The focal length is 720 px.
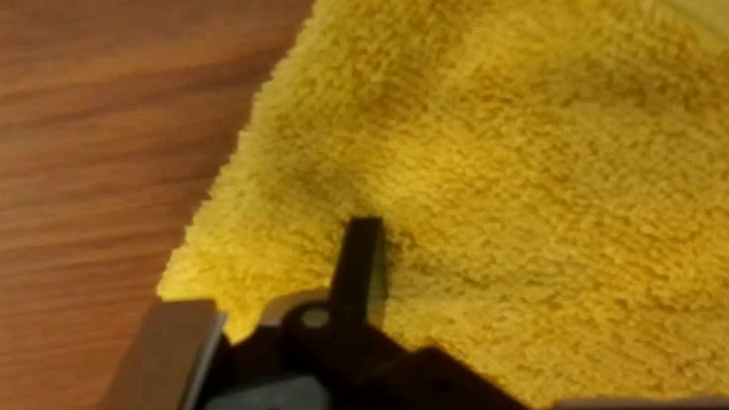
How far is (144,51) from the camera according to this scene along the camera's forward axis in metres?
0.183

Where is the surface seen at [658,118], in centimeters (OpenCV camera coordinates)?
(6.3, -1.8, 14.6)

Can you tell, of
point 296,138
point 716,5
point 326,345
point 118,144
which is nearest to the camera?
point 326,345

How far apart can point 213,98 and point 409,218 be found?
0.197 ft

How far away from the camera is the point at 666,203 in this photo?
150 millimetres

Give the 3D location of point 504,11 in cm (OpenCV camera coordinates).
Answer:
(2.9, -4.1, 14.7)

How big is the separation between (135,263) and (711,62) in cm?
15.2

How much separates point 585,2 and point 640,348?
80mm

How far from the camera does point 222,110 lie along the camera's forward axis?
0.602ft

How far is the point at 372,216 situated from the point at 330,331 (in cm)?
5.0

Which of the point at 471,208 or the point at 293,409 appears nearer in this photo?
the point at 293,409

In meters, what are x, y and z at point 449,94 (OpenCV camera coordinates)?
(0.019, -0.024, 0.155)

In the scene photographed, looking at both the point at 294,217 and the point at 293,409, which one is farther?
the point at 294,217

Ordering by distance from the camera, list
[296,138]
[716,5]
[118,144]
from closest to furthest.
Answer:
[716,5] < [296,138] < [118,144]

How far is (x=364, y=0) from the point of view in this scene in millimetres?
149

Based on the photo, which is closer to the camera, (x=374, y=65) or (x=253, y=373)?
(x=253, y=373)

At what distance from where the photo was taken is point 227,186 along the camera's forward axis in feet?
0.568

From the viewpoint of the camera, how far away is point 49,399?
23.0 centimetres

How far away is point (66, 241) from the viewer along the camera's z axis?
20.9 centimetres

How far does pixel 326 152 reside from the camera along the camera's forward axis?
6.45 inches

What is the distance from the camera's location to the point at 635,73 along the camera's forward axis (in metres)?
0.144

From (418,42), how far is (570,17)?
3.2 centimetres

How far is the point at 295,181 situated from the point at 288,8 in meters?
0.040
